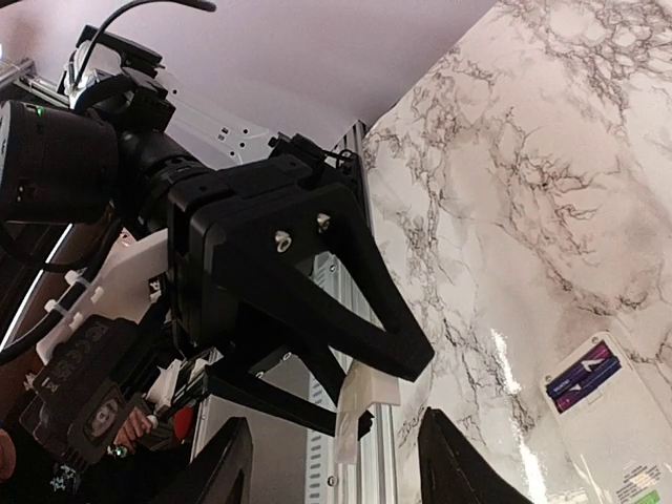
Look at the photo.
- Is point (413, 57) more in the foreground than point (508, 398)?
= No
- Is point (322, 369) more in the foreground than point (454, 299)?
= Yes
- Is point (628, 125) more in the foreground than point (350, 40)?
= Yes
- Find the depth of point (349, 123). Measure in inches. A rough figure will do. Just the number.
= 27
